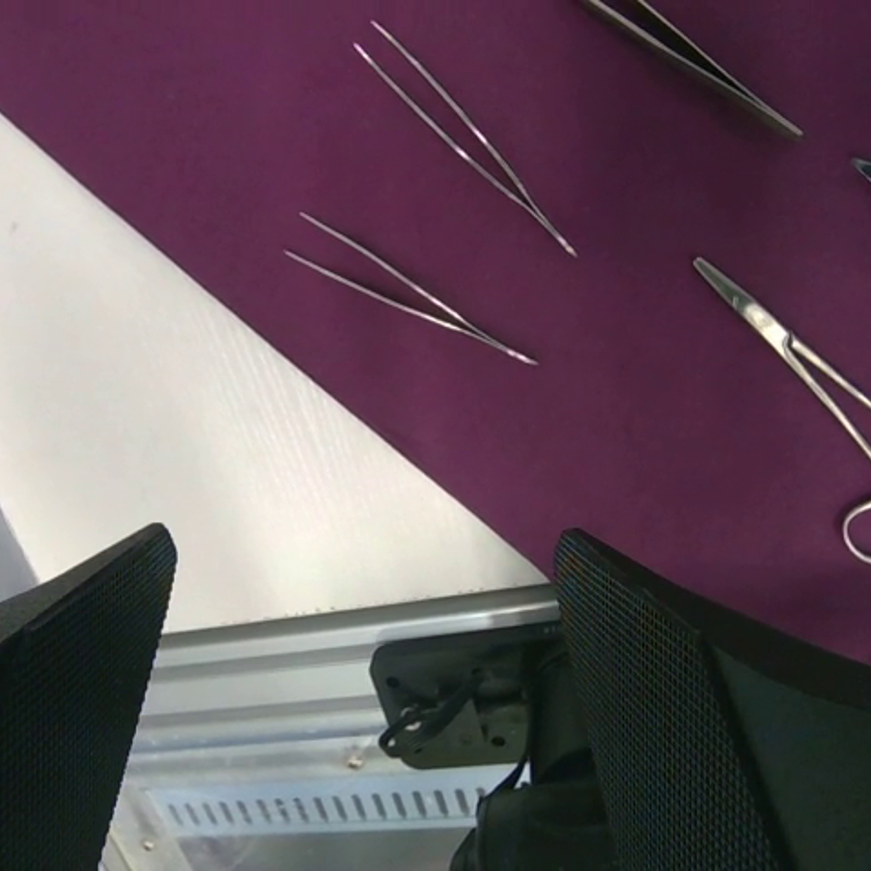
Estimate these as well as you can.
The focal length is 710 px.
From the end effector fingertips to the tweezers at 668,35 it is 18.6 centimeters.
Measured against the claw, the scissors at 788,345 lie right.
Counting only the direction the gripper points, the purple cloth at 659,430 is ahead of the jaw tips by 9.6 centimeters.
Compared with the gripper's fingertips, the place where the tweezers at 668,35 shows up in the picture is higher.
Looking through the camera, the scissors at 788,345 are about 24.6 centimeters away.
